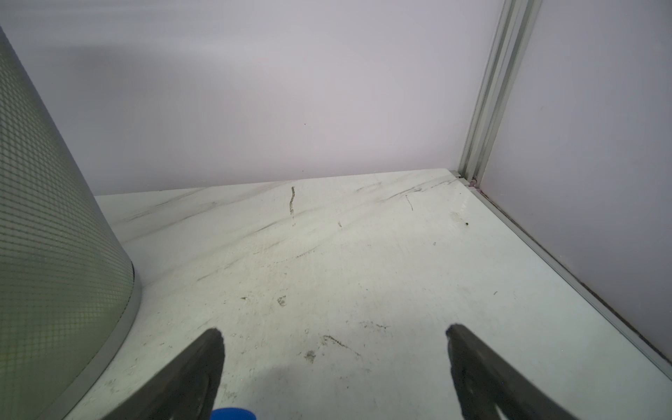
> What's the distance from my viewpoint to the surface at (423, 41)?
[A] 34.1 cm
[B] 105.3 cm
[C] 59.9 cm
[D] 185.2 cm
[A]
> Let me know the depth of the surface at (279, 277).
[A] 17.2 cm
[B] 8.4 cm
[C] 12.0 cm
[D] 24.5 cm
[D]
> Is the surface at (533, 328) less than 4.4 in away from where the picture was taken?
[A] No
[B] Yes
[A]
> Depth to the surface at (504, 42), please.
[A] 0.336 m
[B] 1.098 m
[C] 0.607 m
[A]
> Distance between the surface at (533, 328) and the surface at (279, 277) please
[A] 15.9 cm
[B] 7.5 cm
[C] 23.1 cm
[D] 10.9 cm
[C]
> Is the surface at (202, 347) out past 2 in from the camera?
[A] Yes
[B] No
[A]
